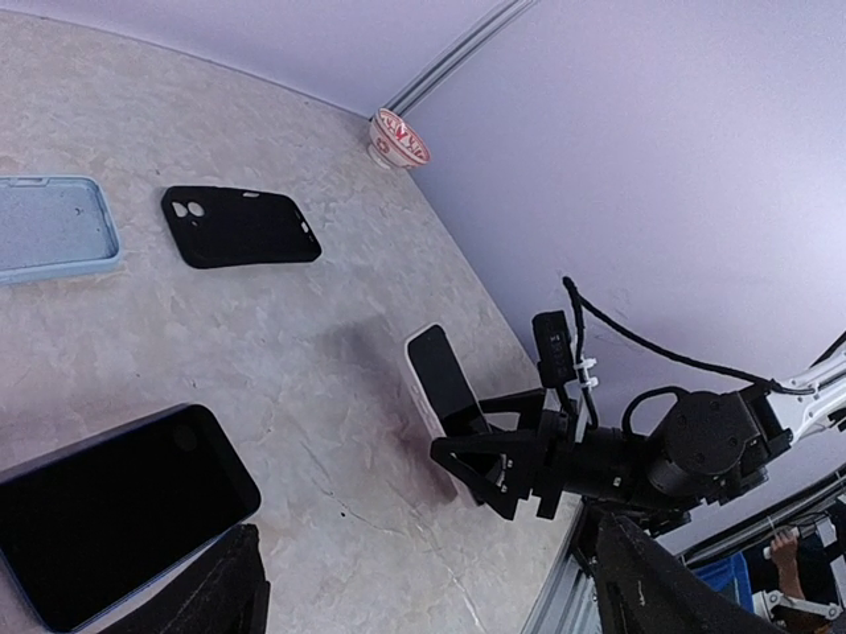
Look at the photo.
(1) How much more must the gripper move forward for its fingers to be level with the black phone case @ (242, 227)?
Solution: 0.294 m
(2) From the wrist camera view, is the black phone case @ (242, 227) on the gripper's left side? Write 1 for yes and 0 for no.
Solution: 1
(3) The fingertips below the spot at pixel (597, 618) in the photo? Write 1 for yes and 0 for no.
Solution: 0
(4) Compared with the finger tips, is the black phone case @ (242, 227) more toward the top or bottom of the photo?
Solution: top
